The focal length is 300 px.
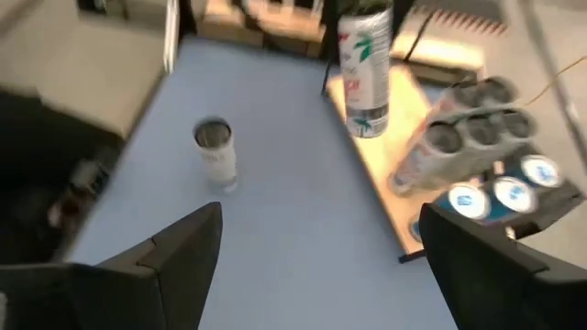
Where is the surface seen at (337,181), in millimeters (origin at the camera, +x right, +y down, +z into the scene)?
(75, 30, 579)

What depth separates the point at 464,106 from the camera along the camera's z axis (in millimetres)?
446

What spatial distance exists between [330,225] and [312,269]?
0.283 feet

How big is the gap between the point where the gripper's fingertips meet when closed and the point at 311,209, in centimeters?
44.2

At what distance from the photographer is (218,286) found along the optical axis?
466 millimetres

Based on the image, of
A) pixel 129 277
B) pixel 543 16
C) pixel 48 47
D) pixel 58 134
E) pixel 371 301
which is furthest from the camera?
pixel 543 16

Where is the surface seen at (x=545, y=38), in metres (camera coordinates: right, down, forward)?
(1.873, -0.969, 2.235)

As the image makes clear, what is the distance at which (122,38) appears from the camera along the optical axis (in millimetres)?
1843

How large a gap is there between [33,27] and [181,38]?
1827 mm

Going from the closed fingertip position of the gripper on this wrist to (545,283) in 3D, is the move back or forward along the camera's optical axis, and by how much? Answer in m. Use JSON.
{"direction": "back", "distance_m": 0.051}

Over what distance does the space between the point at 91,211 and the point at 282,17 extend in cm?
60.2

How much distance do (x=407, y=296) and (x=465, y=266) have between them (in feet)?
1.537

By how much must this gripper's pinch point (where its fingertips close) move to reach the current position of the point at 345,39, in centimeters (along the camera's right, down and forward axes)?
(4.2, -15.9, 22.1)

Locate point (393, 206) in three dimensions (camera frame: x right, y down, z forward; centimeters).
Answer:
(16.6, 7.0, 52.3)

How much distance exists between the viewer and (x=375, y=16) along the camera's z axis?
1.012ft

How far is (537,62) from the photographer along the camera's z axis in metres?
2.082

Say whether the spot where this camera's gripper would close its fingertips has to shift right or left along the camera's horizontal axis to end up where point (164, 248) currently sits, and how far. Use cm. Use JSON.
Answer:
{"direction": "left", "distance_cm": 4.2}

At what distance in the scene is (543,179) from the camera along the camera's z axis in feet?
1.371

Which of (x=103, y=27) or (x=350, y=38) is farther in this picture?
(x=103, y=27)

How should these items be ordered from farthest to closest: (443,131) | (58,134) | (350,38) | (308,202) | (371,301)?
1. (58,134)
2. (308,202)
3. (371,301)
4. (443,131)
5. (350,38)

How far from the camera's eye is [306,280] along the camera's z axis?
48.5cm

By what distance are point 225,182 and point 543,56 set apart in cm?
262.6

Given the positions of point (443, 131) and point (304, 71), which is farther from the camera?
point (304, 71)

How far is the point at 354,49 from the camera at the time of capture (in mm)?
330

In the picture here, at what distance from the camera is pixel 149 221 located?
0.506 meters

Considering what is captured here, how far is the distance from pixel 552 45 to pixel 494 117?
253.3 centimetres

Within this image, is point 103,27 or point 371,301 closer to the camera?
point 371,301
